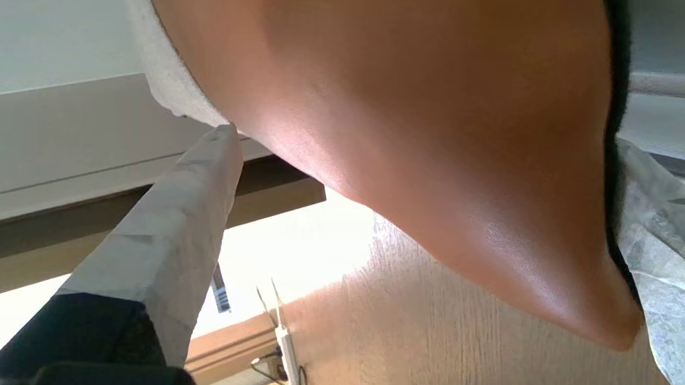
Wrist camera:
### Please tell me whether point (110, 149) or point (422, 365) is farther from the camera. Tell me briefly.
Point (422, 365) is the farther one.

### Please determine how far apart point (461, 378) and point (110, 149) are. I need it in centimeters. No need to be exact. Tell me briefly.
That's roughly 41cm.

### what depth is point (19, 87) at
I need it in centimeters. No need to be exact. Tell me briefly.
Somewhere near 40cm.

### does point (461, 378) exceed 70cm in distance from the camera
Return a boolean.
False

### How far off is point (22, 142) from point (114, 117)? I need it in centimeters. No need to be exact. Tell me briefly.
I get 8cm.

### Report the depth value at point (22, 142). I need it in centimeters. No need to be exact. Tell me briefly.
Looks like 43cm.

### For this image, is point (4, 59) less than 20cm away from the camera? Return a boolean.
False

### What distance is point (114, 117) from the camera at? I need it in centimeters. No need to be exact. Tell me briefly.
About 45cm from the camera.

